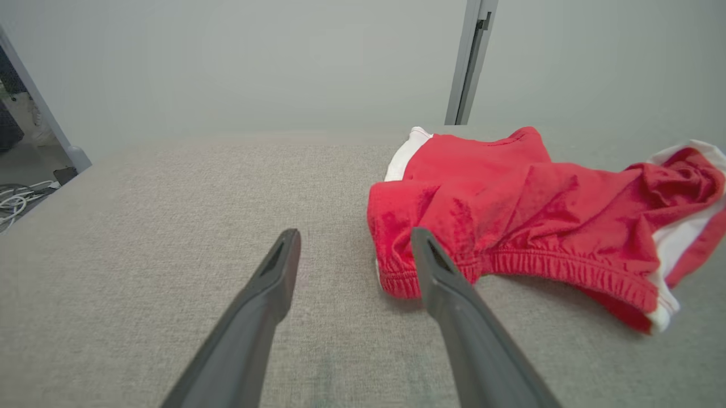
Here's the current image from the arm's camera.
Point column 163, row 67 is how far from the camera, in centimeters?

58.0

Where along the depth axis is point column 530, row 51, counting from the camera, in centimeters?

62.5

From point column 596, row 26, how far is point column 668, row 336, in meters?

0.739

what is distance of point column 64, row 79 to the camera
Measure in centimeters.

57.1

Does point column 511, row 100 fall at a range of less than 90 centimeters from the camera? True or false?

True.

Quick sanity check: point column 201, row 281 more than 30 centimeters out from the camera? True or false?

False.

